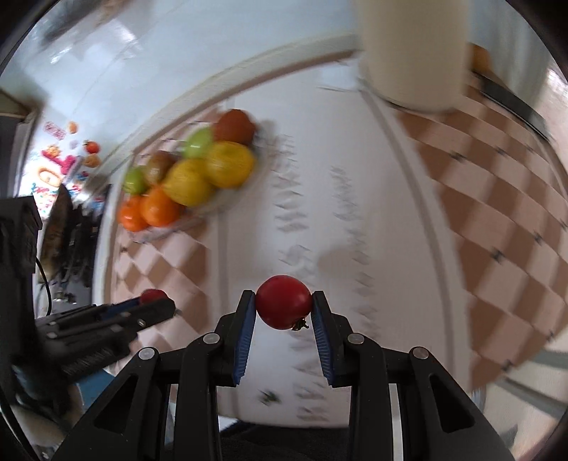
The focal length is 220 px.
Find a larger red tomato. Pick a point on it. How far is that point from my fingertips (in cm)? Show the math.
Where the fingertips would meet: pixel (284, 301), depth ≈ 12.9 cm
Larger red tomato: pixel (283, 301), depth ≈ 11.2 cm
Forward = object depth − fingertip depth = 11.2 − 12.9 = -1.7 cm
Right of the fingertips ≈ -0.1 cm
Down from the fingertips ≈ -0.5 cm
Total distance = √(forward² + right² + down²) = √((-1.7)² + (-0.1)² + (-0.5)²) = 1.8 cm
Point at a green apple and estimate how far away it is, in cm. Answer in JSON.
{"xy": [135, 184], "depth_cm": 29.3}
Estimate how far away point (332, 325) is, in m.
0.09
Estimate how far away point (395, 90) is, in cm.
20.3
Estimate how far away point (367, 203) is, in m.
0.21
